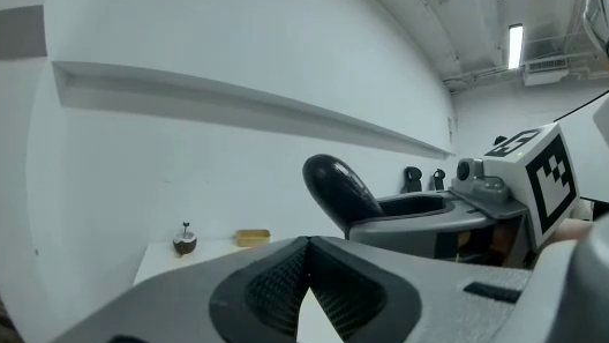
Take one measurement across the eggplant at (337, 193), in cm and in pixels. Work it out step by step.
Actual size: about 3.9 cm
Edges: (321, 206), (359, 177)
Apparent size = sqrt((359 - 321)^2 + (206 - 177)^2) = 48 px
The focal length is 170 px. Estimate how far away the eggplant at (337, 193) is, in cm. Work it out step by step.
Depth = focal length * actual size / apparent size = 170 * 3.9 / 48 = 13.8 cm
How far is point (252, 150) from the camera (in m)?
0.95
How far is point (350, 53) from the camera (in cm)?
128.9
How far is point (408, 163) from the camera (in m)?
2.07
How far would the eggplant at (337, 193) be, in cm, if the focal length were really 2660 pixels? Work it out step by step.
Depth = focal length * actual size / apparent size = 2660 * 3.9 / 48 = 216.1 cm
